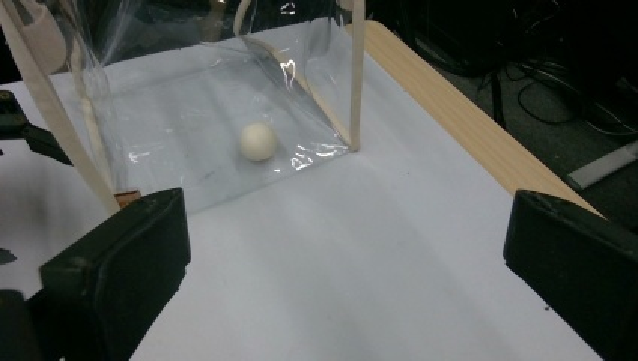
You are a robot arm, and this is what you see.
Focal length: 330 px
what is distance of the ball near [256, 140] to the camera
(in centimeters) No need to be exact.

That's 34cm.

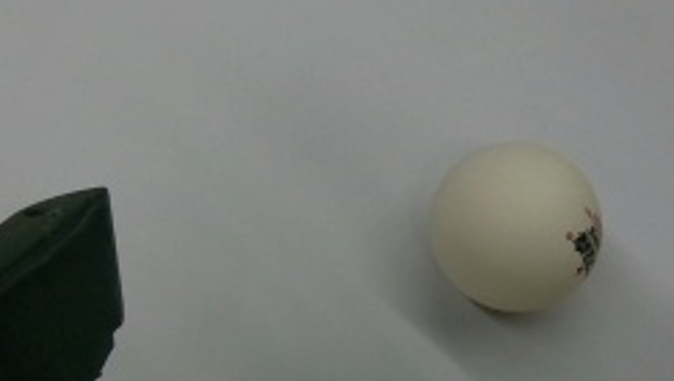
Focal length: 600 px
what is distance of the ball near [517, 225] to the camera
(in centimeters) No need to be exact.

That's 13cm.

